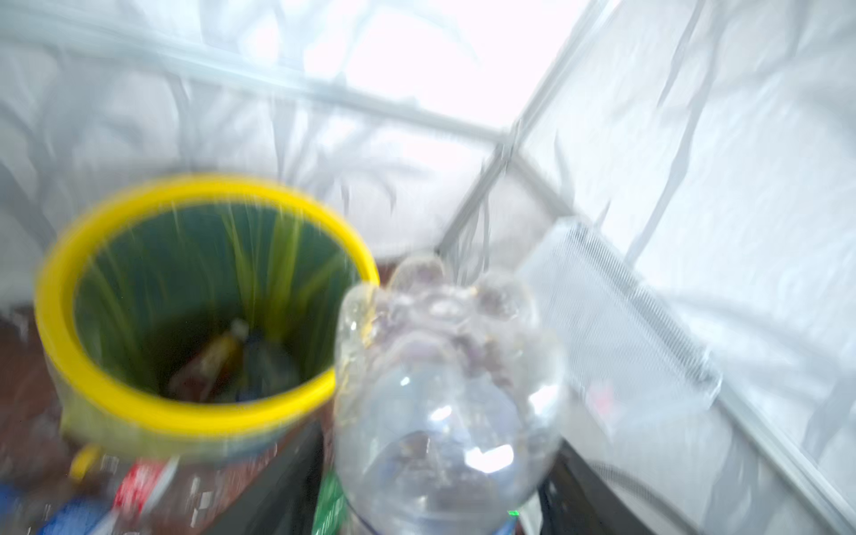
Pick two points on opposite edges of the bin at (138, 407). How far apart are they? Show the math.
Real size ≈ 27.8 cm
Opposite edges: (203, 459), (210, 176)
Size in the image = √((210 − 203)² + (459 − 176)²) = 283 px
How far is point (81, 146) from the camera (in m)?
0.378
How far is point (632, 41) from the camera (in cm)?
55.0
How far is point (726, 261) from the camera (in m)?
0.487
